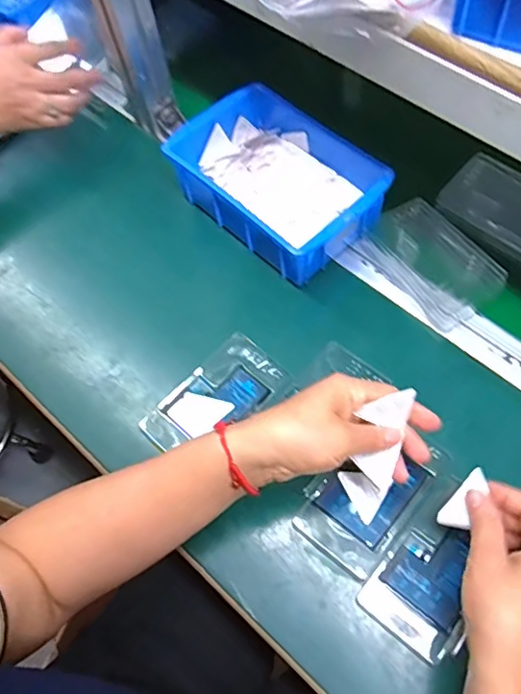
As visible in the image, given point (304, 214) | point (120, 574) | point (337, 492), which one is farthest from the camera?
point (304, 214)

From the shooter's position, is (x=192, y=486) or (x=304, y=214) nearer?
(x=192, y=486)

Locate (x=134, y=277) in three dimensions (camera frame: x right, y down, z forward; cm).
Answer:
(-12.9, -7.1, 58.0)

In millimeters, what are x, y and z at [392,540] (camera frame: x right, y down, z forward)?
(105, 153, 421)

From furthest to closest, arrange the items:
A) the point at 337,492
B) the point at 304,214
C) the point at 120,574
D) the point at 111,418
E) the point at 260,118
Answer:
the point at 260,118 → the point at 304,214 → the point at 111,418 → the point at 337,492 → the point at 120,574

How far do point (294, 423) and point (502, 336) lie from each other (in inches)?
9.95

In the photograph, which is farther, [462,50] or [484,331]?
[484,331]

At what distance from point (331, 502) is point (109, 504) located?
0.574 ft

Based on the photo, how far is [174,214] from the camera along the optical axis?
61.2cm

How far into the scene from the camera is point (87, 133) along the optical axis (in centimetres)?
70.7

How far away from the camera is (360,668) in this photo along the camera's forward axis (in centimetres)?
38.9

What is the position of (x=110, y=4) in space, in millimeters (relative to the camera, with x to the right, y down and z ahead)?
(-144, -329, 562)

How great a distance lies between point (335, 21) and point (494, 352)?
12.05 inches

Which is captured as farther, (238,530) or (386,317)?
(386,317)

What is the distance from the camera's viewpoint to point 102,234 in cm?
61.8

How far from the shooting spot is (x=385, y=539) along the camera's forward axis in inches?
16.60

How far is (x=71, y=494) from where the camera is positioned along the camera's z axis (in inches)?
16.16

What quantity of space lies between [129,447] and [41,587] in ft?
0.46

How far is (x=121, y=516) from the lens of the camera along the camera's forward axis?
0.38 m

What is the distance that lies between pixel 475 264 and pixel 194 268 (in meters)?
0.28

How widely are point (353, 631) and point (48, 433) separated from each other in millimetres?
1044

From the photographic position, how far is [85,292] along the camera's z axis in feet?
1.90

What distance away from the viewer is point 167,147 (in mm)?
563
